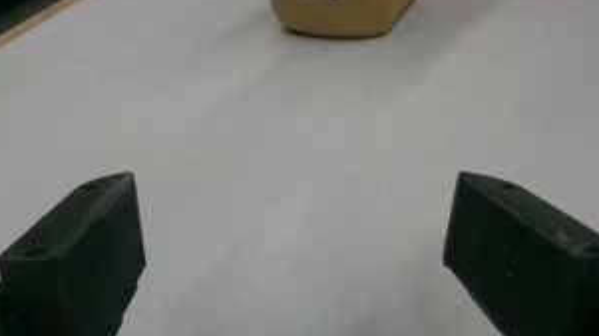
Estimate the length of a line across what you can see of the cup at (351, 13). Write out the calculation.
Physical size ≈ 7.1 cm
Endpoints: (275, 13), (402, 13)
Apparent size = 402 - 275 = 127 px
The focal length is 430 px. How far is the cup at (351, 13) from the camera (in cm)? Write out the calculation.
Distance from the camera = focal length · physical size / apparent size = 430 · 7.1 / 127 = 24.0 cm
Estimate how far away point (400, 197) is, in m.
0.16
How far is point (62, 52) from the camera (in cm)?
32.5
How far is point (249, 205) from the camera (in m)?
0.18
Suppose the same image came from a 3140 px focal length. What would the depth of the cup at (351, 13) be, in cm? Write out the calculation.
Distance from the camera = focal length · physical size / apparent size = 3140 · 7.1 / 127 = 175.5 cm
